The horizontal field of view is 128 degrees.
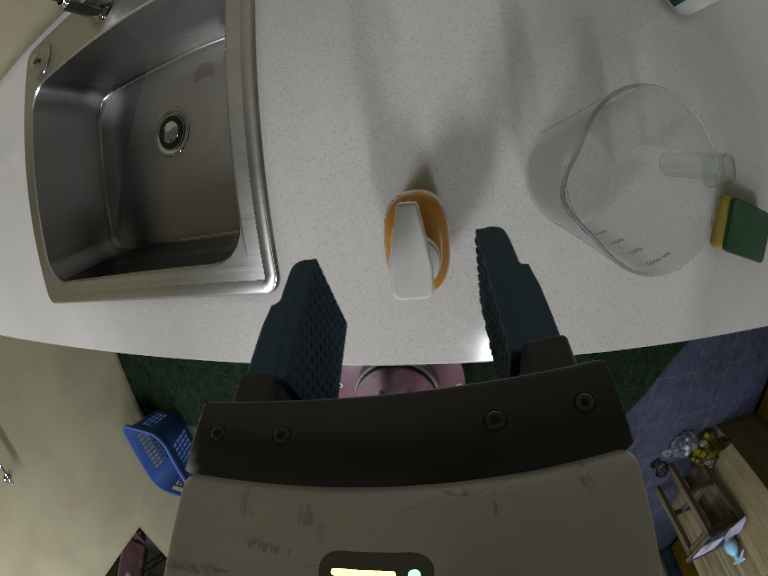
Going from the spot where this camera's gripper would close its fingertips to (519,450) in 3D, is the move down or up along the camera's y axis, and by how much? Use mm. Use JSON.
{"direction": "down", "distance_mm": 31}

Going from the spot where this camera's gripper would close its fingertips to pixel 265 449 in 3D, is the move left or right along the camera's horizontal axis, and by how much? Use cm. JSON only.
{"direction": "left", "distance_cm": 3.3}

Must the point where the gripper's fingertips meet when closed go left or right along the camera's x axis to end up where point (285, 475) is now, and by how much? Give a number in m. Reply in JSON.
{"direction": "left", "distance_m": 0.027}

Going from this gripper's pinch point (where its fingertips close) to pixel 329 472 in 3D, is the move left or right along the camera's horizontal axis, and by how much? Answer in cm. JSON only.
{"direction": "left", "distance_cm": 1.8}

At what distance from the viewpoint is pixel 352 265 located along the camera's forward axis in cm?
34.5

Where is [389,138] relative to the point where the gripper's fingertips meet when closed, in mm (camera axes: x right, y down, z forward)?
(-2, -138, 170)

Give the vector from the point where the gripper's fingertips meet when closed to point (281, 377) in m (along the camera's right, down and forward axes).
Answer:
(-0.035, 0.026, -0.044)

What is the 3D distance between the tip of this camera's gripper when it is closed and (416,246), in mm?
39

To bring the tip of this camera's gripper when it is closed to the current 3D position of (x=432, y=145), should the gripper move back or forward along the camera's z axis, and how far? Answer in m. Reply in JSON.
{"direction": "forward", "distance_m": 0.167}

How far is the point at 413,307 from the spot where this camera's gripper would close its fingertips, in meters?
0.223

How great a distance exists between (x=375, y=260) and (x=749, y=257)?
0.460 meters

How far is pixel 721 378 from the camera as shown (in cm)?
124.2

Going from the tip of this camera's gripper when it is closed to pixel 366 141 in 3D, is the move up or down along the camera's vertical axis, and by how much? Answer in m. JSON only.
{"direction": "up", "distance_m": 0.136}

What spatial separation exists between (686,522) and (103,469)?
12.742 feet

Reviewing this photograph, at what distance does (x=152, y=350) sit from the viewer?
1.395 ft

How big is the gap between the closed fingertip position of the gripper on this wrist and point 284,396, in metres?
0.064

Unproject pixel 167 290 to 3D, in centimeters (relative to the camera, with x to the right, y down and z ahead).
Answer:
(-27.9, 0.3, 38.2)

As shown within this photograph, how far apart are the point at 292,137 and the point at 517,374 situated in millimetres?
312

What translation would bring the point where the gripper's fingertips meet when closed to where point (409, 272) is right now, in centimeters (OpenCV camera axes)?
(0.5, -0.5, 3.8)

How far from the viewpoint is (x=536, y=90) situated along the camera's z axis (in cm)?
26.7
